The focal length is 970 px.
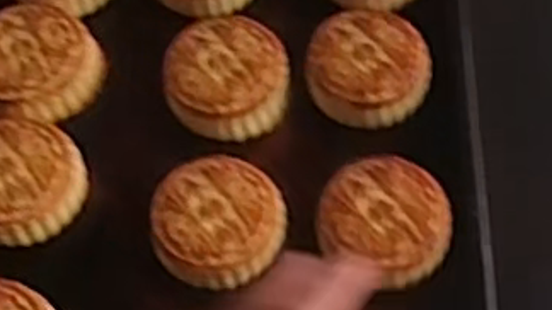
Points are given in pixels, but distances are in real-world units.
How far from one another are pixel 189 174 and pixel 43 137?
0.091 meters

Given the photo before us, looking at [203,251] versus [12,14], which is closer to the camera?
[203,251]

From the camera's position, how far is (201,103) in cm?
58.2

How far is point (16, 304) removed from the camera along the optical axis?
0.529 metres

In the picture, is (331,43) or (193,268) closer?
(193,268)

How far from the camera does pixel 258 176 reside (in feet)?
1.841

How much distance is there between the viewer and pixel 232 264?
537 millimetres

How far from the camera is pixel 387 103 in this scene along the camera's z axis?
1.911ft

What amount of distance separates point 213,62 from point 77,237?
12.78 inches

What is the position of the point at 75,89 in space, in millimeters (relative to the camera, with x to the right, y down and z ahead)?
(-122, -40, 606)

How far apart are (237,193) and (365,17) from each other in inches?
5.61

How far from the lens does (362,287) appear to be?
0.407 metres

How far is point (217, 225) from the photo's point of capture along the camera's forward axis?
54.3 centimetres

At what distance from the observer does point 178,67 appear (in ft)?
1.947

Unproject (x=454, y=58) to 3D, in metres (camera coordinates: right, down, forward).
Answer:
(0.111, -0.060, 0.597)

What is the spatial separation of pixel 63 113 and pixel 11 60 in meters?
0.044

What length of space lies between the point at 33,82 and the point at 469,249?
0.278m

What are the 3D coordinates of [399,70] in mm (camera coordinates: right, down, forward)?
(75, -51, 586)

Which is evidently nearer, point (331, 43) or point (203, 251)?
point (203, 251)

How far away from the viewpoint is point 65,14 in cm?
61.6

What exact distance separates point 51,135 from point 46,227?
0.055 meters
